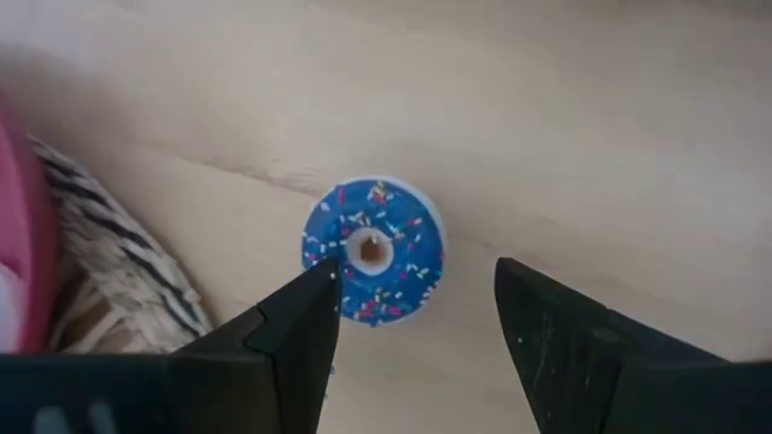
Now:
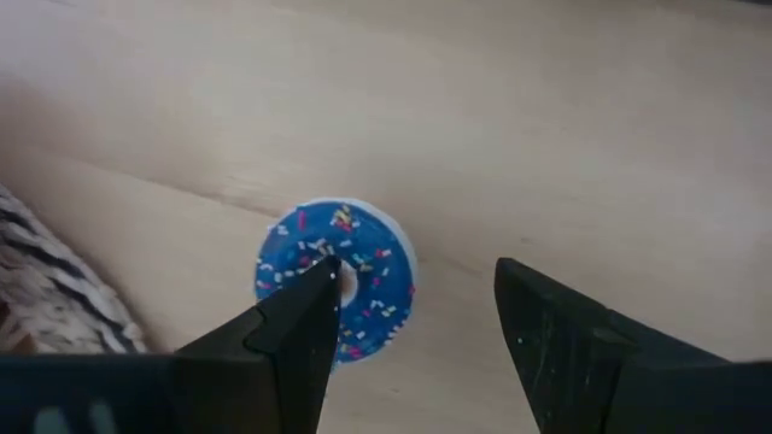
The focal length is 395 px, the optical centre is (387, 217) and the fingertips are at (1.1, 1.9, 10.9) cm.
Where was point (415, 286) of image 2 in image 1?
[444, 252]
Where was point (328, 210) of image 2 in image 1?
[365, 187]
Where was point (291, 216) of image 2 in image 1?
[332, 193]
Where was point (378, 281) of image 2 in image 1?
[411, 247]
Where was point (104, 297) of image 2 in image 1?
[167, 265]
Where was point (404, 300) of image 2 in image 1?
[436, 263]
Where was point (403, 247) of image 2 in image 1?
[433, 217]
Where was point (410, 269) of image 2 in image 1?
[440, 236]
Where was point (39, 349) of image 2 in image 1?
[113, 308]
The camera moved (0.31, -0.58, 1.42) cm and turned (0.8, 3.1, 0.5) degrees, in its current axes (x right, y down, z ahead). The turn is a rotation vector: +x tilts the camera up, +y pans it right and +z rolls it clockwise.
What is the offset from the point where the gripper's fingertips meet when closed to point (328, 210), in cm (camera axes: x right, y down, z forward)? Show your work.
Match in image 1: (365, 187)
Lens distortion: small
Without the rotation = (365, 187) rotated by (-0.8, -3.1, -0.5) degrees = (343, 193)
Shift in y = 193 − 210 = -17 px
Pixels from centre = 193 − 217 = -24 px
Depth = (focal length × move down − pixels from centre × move ahead) ÷ shift = (395 × (-0.58) − (-24) × 1.42) ÷ (-17) = (-229.1 − (-34.08)) ÷ (-17) = -195.02 ÷ (-17) = 11.5 cm
Right of the camera = (x − centre x) × depth ÷ focal length = (328 − 387) × 11.5 ÷ 395 = -1.7 cm
Down from the camera = (y − centre y) × depth ÷ focal length = (210 − 217) × 11.5 ÷ 395 = -0.2 cm
From the fingertips = (right, down, depth) − fingertips = (-1.7, -0.2, 11.5) − (1.1, 1.9, 10.9) = (-2.8, -2.1, 0.6) cm
Between the fingers? maybe
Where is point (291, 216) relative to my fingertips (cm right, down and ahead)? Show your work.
Match in image 1: (332, 193)
Lens distortion: small
Without the rotation = (332, 193) rotated by (-0.8, -3.1, -0.5) degrees = (310, 199)
Shift in x = 310 − 291 = 19 px
Pixels from centre = 310 − 387 = -77 px
Depth = (focal length × move right − pixels from centre × move ahead) ÷ shift = (395 × 0.31 − (-77) × 1.42) ÷ 19 = (122.45 − (-109.34)) ÷ 19 = 231.79 ÷ 19 = 12.2 cm
Right of the camera = (x − centre x) × depth ÷ focal length = (291 − 387) × 12.2 ÷ 395 = -3.0 cm
Down from the camera = (y − centre y) × depth ÷ focal length = (216 − 217) × 12.2 ÷ 395 = 0.0 cm
From the fingertips = (right, down, depth) − fingertips = (-3.0, 0.0, 12.2) − (1.1, 1.9, 10.9) = (-4.1, -1.9, 1.3) cm
Between the fingers? no
